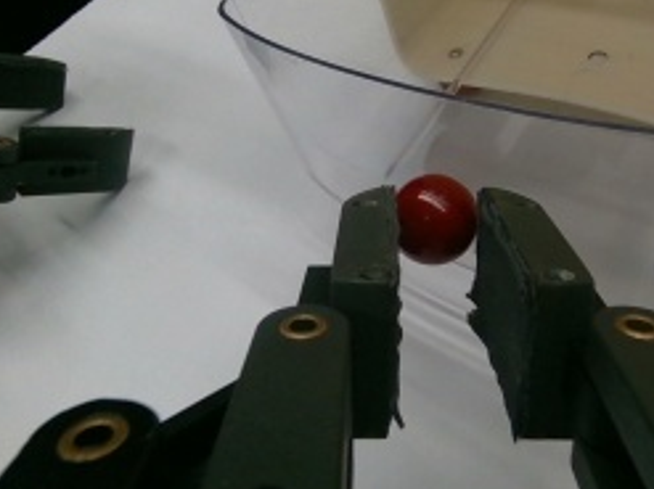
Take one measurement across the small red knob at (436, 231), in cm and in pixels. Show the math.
True size ~ 1.7 cm
Edges: (436, 175), (436, 263)
Size in pixels = 263 - 175 = 88 px
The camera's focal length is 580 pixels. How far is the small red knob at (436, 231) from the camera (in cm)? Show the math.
Depth = focal length * true size / size in pixels = 580 * 1.7 / 88 = 11.2 cm
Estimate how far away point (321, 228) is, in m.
0.188
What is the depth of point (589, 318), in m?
0.074
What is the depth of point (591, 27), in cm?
19.5
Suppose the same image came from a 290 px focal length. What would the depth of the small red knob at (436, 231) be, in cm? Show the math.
Depth = focal length * true size / size in pixels = 290 * 1.7 / 88 = 5.6 cm
